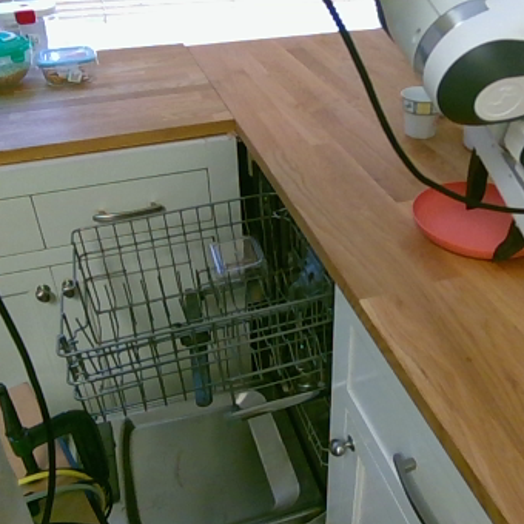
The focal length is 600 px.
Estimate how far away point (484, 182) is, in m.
0.725
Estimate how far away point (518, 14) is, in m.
0.460
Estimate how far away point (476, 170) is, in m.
0.716
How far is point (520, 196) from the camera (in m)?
0.611
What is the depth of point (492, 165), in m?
0.659
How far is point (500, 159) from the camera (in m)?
0.640
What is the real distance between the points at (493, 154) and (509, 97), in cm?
17.8
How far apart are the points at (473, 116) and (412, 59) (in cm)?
7.8
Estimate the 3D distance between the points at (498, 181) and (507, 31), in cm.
22.2
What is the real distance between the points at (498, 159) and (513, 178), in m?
0.035
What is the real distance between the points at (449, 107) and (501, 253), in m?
0.256
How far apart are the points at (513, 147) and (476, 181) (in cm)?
15.1
